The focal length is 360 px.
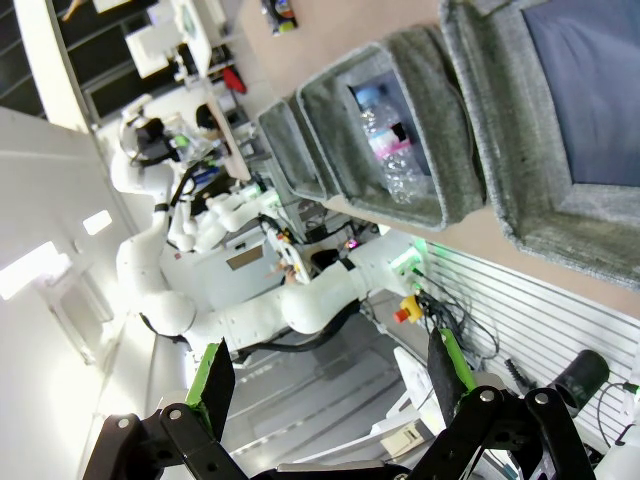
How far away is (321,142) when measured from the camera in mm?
589

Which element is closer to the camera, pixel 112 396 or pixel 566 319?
pixel 566 319

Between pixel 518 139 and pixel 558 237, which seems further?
pixel 518 139

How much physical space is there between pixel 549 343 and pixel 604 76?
1.880ft

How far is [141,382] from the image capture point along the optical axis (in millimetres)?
2985

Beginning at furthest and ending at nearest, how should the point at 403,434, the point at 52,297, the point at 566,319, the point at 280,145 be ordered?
the point at 52,297, the point at 403,434, the point at 280,145, the point at 566,319

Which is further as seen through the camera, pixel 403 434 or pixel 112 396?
pixel 112 396

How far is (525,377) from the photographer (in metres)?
0.726

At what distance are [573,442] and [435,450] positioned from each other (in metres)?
0.038

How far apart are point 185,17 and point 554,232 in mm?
2010

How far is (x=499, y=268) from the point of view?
0.662 meters

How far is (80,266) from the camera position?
3.015m

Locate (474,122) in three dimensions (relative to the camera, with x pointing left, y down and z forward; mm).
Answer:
(-127, -103, 265)

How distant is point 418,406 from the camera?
44.82 inches

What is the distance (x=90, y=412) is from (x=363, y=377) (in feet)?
9.597

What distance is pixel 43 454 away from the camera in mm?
1328

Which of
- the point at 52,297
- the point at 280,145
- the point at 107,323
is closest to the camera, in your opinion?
the point at 280,145

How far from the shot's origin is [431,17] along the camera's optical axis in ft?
1.068

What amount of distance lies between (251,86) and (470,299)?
423.1cm

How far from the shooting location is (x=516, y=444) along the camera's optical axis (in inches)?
3.39

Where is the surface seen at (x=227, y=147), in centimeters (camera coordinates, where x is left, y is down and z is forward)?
(61.7, -69.7, 237.2)

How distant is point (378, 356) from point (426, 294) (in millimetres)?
3418

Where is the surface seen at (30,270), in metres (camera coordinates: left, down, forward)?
(2.100, 0.151, 2.071)
